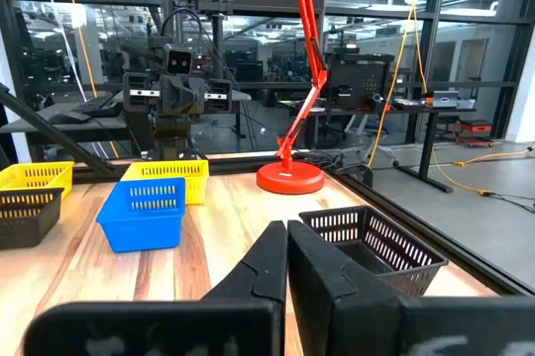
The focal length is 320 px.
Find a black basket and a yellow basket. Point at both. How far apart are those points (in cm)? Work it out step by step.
Black basket: at (367, 236), depth ~ 47.4 cm
Yellow basket: at (193, 169), depth ~ 67.1 cm
Offset in the image plane ~ 31.5 cm
Depth offset = 67.1 - 47.4 = 19.7 cm
Total distance = sqrt(offset in the image plane**2 + depth offset**2) = sqrt(31.5**2 + 19.7**2) = 37.2 cm
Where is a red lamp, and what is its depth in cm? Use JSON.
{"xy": [287, 177], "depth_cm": 68.1}
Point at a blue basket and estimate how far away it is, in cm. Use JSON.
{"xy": [154, 196], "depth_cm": 56.2}
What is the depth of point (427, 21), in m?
3.824
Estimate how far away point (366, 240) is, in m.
0.474
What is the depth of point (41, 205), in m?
0.528
